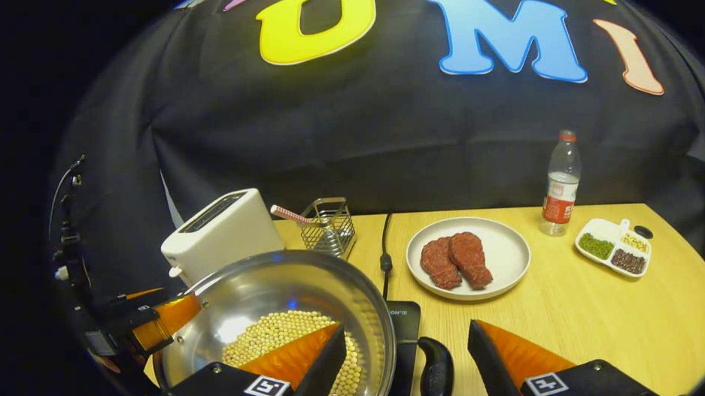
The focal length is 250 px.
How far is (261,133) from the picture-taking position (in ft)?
1.865

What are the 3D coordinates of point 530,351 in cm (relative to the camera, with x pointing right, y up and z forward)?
(8.3, -8.4, 7.0)

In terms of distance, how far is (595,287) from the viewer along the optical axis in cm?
19.5

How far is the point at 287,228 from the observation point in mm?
628

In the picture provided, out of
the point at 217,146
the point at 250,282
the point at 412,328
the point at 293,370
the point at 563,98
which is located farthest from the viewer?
the point at 217,146

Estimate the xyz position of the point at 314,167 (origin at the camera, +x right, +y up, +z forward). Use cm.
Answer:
(-9.3, 8.3, 58.1)

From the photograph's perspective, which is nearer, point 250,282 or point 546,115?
point 250,282

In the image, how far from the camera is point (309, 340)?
0.117 meters

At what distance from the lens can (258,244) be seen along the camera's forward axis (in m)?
0.432

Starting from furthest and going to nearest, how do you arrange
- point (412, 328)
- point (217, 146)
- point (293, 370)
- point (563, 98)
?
point (217, 146) → point (563, 98) → point (412, 328) → point (293, 370)

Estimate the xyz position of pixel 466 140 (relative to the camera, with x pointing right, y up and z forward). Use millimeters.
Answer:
(232, 145, 457)

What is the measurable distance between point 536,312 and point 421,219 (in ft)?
1.109

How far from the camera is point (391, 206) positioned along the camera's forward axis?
573mm

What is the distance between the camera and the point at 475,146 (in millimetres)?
457

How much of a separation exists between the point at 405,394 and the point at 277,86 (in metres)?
0.655

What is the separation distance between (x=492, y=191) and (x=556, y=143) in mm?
208

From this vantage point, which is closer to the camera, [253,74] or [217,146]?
[253,74]

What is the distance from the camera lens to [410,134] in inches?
19.25

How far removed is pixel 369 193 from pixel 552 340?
0.497 m

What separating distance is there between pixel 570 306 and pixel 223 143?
0.838 m

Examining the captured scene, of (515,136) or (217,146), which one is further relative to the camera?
(217,146)

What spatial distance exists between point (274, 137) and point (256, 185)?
0.531 ft

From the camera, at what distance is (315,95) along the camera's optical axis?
49.9cm
